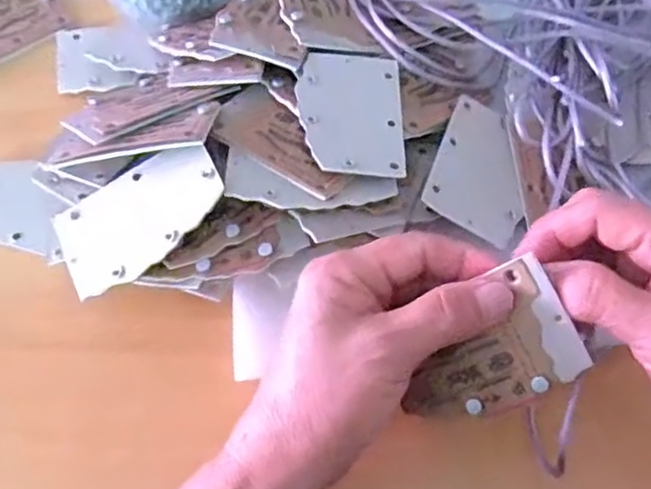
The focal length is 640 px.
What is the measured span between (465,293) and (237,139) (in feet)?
0.49

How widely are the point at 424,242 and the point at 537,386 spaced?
7.3 centimetres

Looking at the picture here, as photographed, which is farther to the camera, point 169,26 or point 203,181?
point 169,26

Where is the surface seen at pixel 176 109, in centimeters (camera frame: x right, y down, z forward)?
(-7.8, -7.0, 33.8)

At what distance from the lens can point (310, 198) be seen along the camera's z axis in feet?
1.01

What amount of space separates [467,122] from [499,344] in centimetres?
14.9

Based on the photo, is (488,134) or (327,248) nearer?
(327,248)

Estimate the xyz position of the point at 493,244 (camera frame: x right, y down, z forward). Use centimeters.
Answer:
(8.5, 0.0, 32.0)

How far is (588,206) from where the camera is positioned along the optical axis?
247 mm

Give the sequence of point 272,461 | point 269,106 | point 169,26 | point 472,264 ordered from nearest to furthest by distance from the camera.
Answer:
point 272,461
point 472,264
point 269,106
point 169,26

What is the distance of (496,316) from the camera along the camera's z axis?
247 mm

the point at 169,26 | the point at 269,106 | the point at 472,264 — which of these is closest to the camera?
the point at 472,264

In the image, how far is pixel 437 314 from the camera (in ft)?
0.78

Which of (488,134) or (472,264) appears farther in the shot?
(488,134)

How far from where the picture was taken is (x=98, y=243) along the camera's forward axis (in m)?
0.31

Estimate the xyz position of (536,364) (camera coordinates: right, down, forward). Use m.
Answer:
(0.085, 0.048, 0.252)

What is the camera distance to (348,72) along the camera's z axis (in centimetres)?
35.1

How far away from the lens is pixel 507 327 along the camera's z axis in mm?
253

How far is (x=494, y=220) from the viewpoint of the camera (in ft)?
1.08

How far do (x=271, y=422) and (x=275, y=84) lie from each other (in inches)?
7.59

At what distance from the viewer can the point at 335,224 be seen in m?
0.31

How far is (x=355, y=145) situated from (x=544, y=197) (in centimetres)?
10.8

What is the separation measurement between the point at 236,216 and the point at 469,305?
128 mm
